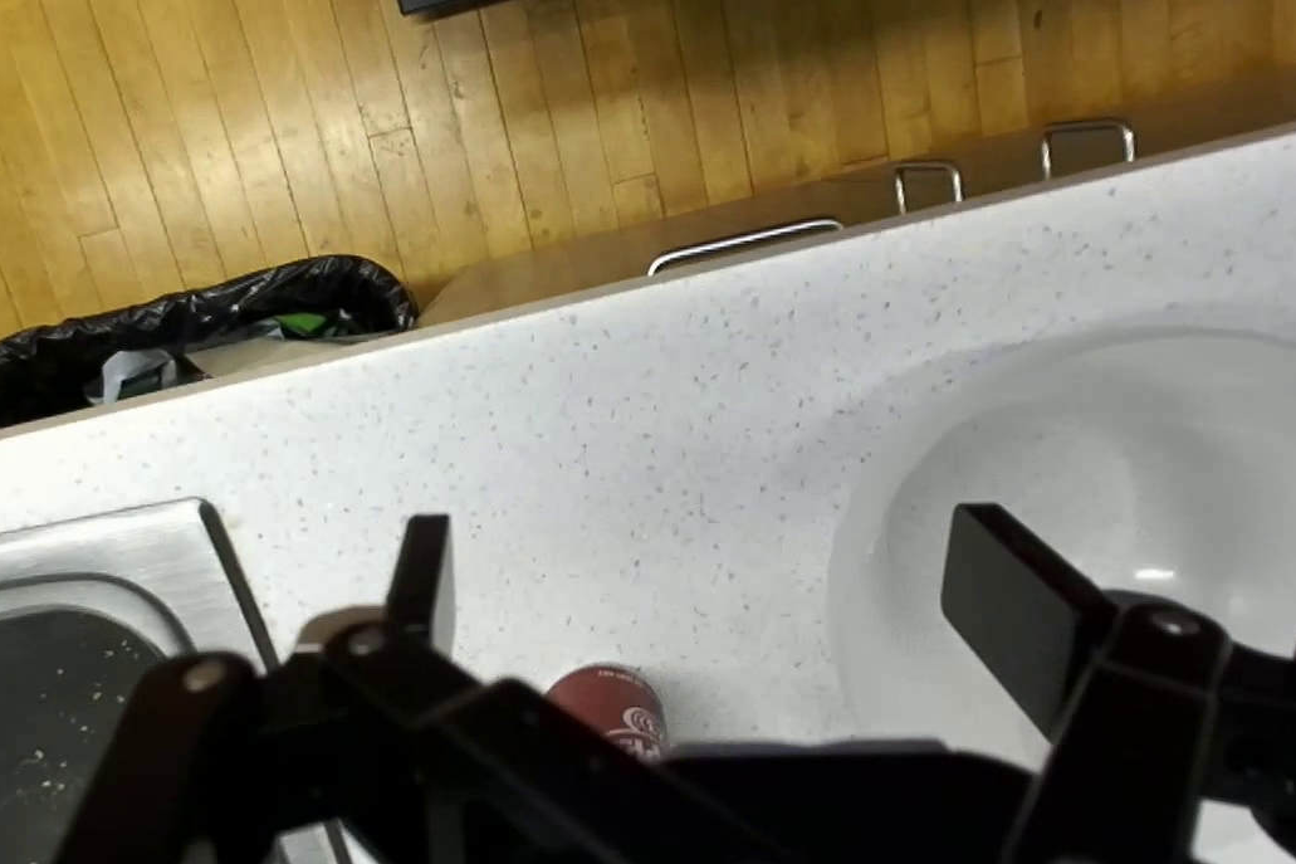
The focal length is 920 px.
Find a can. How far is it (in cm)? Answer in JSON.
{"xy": [611, 707], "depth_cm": 37.6}
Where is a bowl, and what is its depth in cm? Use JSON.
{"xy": [1047, 416], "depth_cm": 37.3}
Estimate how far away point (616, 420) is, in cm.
38.0
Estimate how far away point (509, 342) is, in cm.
37.0
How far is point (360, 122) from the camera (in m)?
1.153
